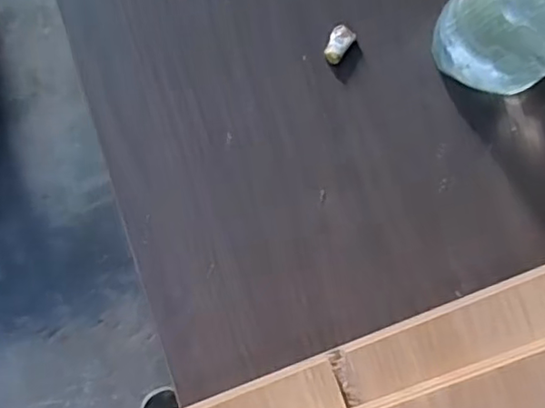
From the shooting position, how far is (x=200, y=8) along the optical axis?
1.460 ft

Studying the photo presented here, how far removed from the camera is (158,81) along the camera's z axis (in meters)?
0.43

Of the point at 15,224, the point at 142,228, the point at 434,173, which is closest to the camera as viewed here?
the point at 142,228

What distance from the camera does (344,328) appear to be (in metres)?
0.44

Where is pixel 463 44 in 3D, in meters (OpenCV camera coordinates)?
(0.133, -0.112, 0.438)

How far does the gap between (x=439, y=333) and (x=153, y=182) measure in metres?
0.21

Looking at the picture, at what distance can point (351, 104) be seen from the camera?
0.46m

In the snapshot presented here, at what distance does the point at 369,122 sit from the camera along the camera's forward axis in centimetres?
46.1

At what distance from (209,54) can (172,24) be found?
3.5cm

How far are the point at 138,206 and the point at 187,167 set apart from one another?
4.5cm

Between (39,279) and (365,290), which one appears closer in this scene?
(365,290)

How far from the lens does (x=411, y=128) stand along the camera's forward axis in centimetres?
46.4

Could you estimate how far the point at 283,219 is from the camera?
0.45m

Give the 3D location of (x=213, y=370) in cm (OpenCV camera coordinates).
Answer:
(-4.1, 11.6, 42.4)

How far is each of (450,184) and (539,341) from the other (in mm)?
129

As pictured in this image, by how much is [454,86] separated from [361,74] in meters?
0.07

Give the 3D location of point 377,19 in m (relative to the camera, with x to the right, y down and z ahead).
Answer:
(0.079, -0.139, 0.466)

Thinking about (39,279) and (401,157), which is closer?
(401,157)

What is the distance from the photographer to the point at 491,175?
47.1cm

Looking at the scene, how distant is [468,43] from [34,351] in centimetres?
87.4

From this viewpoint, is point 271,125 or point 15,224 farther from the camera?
point 15,224

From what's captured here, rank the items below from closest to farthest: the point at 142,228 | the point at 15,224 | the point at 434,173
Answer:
1. the point at 142,228
2. the point at 434,173
3. the point at 15,224

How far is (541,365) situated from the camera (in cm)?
37.5
